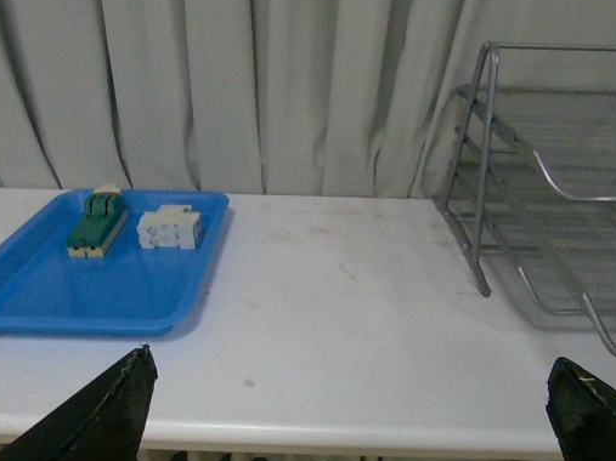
Q1. how far apart point x=123, y=399 and the rack at pixel x=543, y=170
Use a full sentence.
A1. The actual distance between point x=123, y=399 and the rack at pixel x=543, y=170 is close to 18.0 inches.

Q2. How far into the scene is the rack at pixel x=543, y=170, counting from the camera? Use a full sentence.
A2. From the lens, the rack at pixel x=543, y=170 is about 17.9 inches away.

Q3. Give an estimate of the distance between point x=243, y=266 and point x=459, y=103. Use a full sentence.
A3. Point x=243, y=266 and point x=459, y=103 are 15.2 inches apart.

Q4. How far away does point x=595, y=430 sit from the point where this was shot? Use a full sentence.
A4. In this image, the depth of point x=595, y=430 is roughly 3.3 inches.

